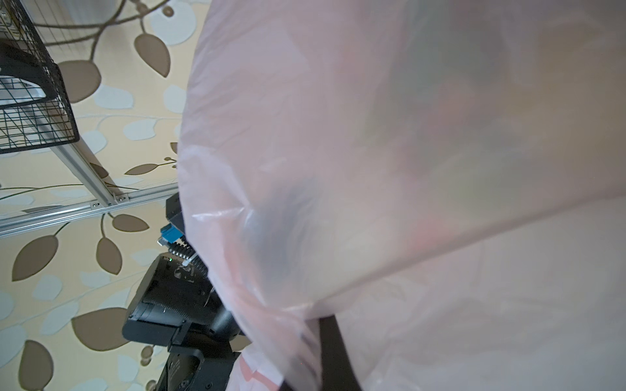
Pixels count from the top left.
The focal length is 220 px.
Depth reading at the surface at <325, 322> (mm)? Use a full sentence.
The z-distance from the camera to the surface at <325, 322> is 80 mm.
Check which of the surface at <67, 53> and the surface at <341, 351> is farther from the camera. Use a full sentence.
Of the surface at <67, 53> and the surface at <341, 351>, the one with the larger depth is the surface at <67, 53>.
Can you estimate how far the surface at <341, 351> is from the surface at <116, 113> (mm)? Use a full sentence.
The distance separating the surface at <116, 113> and the surface at <341, 351> is roughly 640 mm.
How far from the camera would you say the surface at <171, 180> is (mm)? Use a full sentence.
Measured from the camera, the surface at <171, 180> is 749 mm away.
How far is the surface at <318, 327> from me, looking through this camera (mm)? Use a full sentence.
The estimated depth of the surface at <318, 327> from the camera is 78 mm.
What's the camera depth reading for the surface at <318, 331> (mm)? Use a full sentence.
Along the camera's viewing axis, the surface at <318, 331> is 76 mm out.
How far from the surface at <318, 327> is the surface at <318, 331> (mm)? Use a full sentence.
The surface at <318, 327> lies at a distance from the surface at <318, 331> of about 2 mm.
